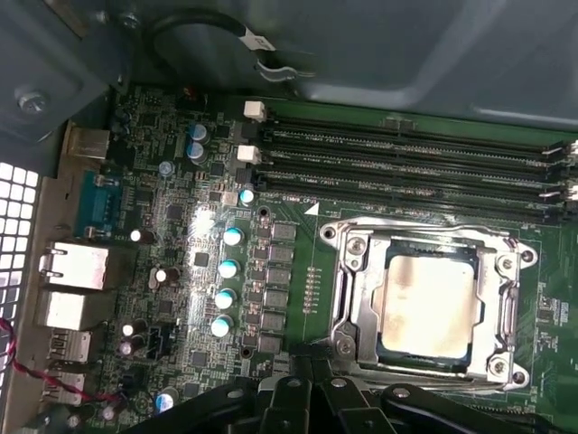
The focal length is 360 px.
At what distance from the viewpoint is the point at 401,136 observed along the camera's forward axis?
174mm

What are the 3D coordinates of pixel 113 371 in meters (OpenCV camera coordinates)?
(-0.083, 0.070, 0.167)

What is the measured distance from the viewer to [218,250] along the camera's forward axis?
17.3cm

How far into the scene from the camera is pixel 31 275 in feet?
0.453

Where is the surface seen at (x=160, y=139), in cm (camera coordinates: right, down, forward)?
(-6.4, -4.1, 17.8)

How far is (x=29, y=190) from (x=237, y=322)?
102mm

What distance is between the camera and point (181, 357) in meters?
0.169

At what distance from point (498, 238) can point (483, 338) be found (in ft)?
0.156

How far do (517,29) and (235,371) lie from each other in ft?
0.568

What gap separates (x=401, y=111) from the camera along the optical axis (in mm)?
178

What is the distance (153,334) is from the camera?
160 mm

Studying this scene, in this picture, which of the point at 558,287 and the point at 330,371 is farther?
the point at 558,287

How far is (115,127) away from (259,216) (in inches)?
3.26

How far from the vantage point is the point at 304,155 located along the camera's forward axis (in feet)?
0.573

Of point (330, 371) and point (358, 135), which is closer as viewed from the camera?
point (330, 371)

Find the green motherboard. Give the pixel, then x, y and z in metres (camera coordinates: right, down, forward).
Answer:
(181, 234), at (-0.053, 0.006, 0.174)

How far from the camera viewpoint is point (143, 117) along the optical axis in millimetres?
179
